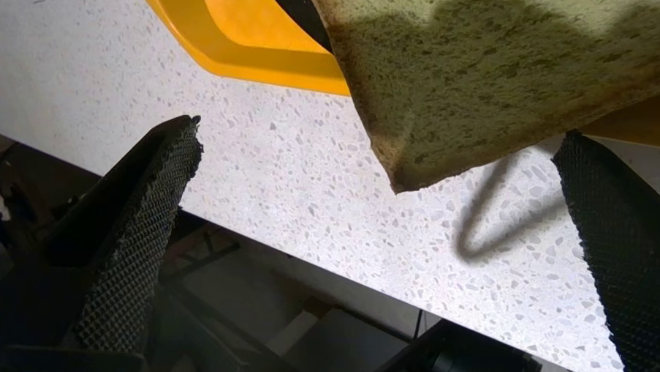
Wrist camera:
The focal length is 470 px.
Say whether the spot at pixel (599,113) is located less than 70 millimetres from the camera that shot this.
nope
Which of the two, the spot at pixel (400,151) or the spot at pixel (436,277), is further from the camera?
the spot at pixel (436,277)
camera to the spot at pixel (262,46) distance pls
Report lengths in mm.
210 millimetres
Need depth of the spot at pixel (468,255) from the camera. Report lengths in mm.
192 millimetres
Camera-to-spot at pixel (551,321) range? Report lengths in mm.
181 millimetres
